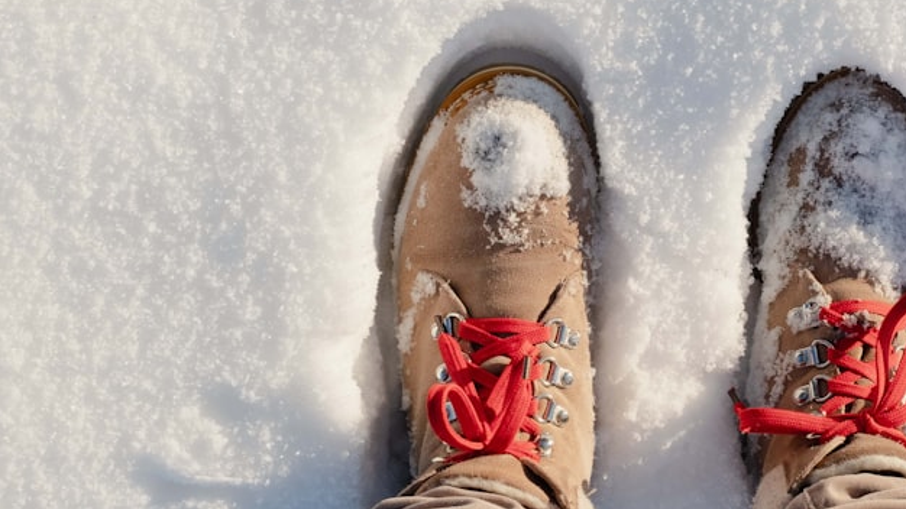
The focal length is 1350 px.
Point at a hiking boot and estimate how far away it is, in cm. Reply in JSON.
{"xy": [502, 295], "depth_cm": 71.6}
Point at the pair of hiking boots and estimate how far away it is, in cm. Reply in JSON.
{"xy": [537, 289], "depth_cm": 71.3}
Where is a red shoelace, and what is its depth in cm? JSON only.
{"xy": [864, 375], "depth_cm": 68.3}
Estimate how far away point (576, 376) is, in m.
0.70
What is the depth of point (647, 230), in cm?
69.9
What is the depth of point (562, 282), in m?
0.71
